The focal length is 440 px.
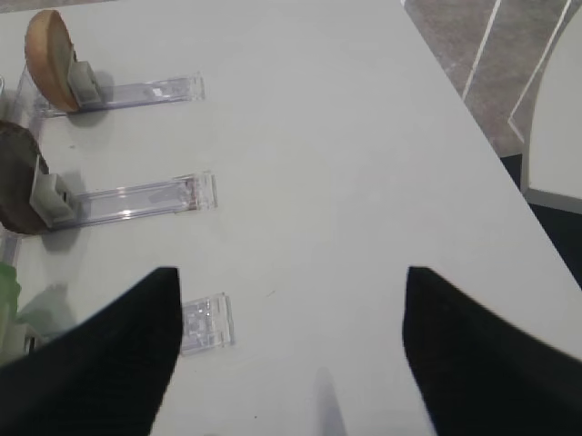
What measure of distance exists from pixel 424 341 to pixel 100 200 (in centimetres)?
35.9

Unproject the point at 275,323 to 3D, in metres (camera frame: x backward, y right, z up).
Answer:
(-0.333, -0.014, -0.090)

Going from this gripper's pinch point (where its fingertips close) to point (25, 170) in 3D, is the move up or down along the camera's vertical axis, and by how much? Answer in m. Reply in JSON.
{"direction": "up", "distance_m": 0.051}

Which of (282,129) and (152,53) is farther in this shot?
(152,53)

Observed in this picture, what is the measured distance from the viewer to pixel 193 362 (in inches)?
12.37

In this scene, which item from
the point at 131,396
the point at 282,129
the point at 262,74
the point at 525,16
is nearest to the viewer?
the point at 131,396

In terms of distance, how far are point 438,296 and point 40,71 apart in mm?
421

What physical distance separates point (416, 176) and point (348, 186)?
66 millimetres

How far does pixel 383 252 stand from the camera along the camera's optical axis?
37.2cm

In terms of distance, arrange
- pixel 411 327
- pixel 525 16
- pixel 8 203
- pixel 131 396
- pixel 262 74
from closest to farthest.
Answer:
pixel 131 396 → pixel 411 327 → pixel 8 203 → pixel 262 74 → pixel 525 16

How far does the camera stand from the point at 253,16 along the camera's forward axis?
583mm

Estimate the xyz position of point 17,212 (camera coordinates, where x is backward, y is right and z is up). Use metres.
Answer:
(-0.336, -0.207, -0.006)

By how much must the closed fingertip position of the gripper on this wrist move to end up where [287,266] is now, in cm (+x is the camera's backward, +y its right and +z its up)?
(-23.9, -0.4, -2.6)

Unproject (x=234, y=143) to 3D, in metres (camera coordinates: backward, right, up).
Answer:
(-0.446, -0.060, 0.061)

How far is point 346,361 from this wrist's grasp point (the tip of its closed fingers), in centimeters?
21.6

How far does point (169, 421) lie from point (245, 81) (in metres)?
0.354

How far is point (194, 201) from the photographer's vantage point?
40.1 centimetres

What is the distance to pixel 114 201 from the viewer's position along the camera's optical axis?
0.400 m

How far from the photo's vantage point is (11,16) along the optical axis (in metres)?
0.582

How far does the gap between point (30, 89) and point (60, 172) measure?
0.470 feet

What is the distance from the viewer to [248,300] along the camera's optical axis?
34.4cm

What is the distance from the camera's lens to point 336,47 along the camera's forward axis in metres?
0.545

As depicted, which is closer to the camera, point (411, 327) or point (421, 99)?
point (411, 327)

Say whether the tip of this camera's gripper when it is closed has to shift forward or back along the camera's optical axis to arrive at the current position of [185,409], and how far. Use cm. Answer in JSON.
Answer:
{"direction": "forward", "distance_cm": 17.3}

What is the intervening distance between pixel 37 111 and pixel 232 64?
8.41 inches

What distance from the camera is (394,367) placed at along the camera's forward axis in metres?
0.315

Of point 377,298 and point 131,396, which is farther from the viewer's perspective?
point 377,298
